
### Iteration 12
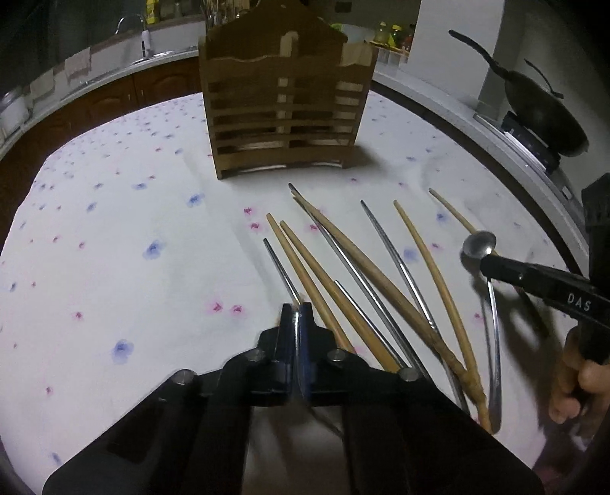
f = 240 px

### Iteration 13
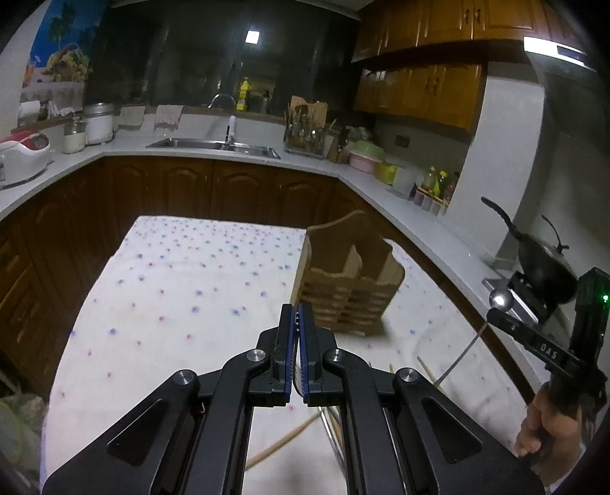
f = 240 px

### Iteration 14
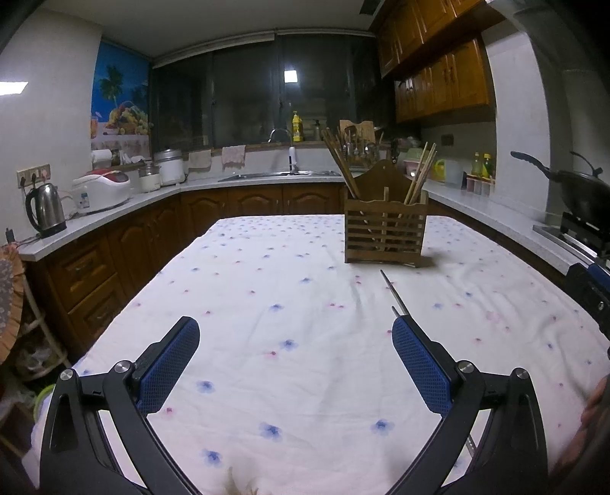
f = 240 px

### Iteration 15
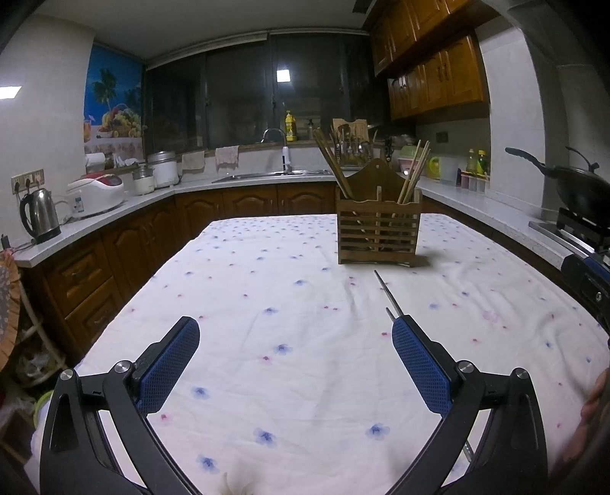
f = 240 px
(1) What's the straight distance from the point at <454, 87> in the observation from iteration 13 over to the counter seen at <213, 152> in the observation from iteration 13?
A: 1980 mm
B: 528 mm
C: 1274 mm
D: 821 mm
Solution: C
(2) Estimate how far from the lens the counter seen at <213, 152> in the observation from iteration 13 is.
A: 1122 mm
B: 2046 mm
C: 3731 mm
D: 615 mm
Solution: A
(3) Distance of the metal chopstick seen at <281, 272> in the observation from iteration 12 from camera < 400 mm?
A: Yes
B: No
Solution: A
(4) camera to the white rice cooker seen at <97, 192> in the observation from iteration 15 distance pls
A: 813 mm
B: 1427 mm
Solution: A
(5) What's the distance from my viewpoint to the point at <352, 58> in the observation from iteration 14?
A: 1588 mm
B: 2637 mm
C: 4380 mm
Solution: A
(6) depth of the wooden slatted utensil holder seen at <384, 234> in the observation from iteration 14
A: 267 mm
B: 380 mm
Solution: B
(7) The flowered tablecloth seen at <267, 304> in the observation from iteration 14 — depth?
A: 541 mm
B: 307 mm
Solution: B
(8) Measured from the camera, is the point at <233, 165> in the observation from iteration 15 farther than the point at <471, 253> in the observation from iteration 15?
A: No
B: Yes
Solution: B
